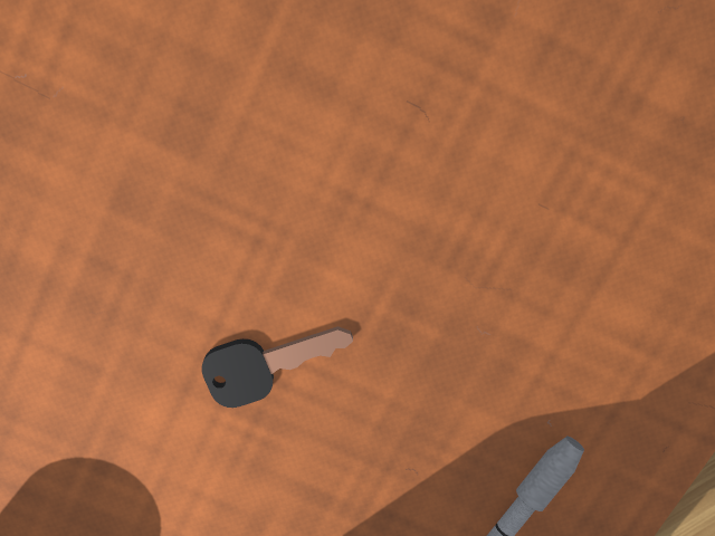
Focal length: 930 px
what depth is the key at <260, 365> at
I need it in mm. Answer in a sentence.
The camera sees the key at <260, 365> at a depth of 272 millimetres.
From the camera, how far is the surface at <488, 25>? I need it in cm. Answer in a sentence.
The camera sees the surface at <488, 25> at a depth of 24.5 centimetres.
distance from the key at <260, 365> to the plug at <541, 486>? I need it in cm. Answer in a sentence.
The 3D distance between the key at <260, 365> and the plug at <541, 486> comes to 9.1 centimetres.
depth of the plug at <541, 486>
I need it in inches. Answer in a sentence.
Looking through the camera, the plug at <541, 486> is about 11.0 inches away.
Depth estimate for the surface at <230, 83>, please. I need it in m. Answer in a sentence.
Looking through the camera, the surface at <230, 83> is about 0.248 metres away.
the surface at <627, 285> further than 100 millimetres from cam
Yes.
